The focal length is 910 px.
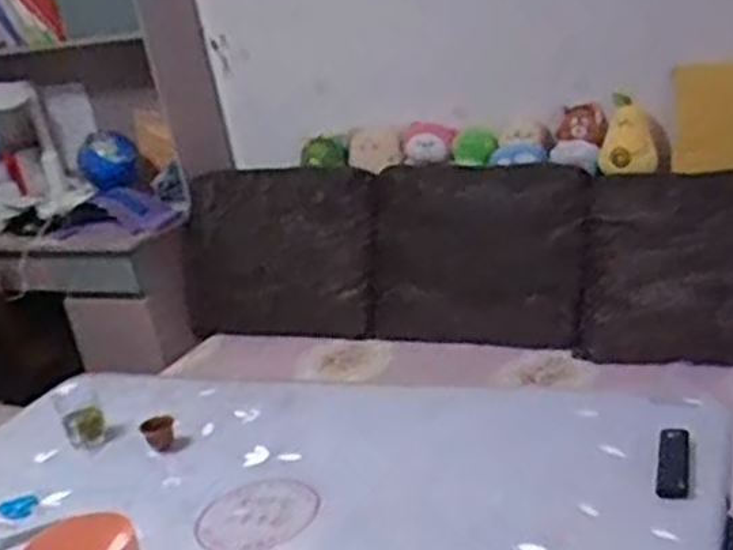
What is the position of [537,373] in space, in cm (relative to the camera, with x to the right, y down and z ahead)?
(41.1, 23.7, 214.8)

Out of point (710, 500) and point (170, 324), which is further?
point (170, 324)

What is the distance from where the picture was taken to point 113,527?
123.4 cm

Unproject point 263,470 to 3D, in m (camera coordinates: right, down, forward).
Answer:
(-0.164, 0.314, 1.478)

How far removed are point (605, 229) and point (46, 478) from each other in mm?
1360

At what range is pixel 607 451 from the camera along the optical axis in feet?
4.405

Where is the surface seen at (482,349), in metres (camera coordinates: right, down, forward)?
(0.289, 0.185, 2.249)

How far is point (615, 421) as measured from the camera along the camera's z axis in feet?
4.638

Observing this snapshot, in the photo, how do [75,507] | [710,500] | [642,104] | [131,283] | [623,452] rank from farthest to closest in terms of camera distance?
1. [131,283]
2. [642,104]
3. [75,507]
4. [623,452]
5. [710,500]

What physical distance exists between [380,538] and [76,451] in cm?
65.6

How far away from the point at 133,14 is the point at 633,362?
5.617 ft

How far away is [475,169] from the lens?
7.887ft

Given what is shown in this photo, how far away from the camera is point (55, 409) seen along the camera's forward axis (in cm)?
172.8

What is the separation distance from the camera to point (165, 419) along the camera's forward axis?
5.203 feet

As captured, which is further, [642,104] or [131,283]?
[131,283]

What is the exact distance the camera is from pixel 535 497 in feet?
4.022

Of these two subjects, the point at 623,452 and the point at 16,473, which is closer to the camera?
the point at 623,452

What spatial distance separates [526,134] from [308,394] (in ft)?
3.573

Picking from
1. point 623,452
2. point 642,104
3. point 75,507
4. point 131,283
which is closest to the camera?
point 623,452

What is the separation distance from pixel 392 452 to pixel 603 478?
33.2 centimetres

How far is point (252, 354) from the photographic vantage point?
8.704 ft

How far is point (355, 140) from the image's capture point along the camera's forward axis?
8.943 ft

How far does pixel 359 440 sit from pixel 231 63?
163.5cm
